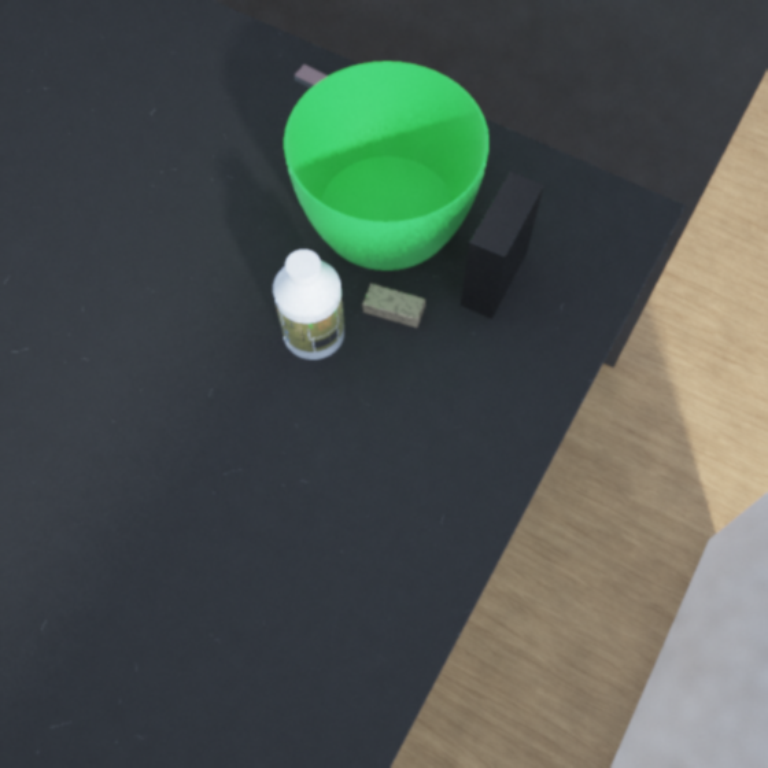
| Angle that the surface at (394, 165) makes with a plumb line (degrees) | 90 |
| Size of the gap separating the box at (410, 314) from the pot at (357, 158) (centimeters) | 2.0 |
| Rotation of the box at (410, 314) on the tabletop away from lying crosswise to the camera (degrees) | 18 |
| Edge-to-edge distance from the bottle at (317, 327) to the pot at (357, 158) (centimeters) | 3.7 |
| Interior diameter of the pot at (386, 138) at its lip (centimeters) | 18.9 |
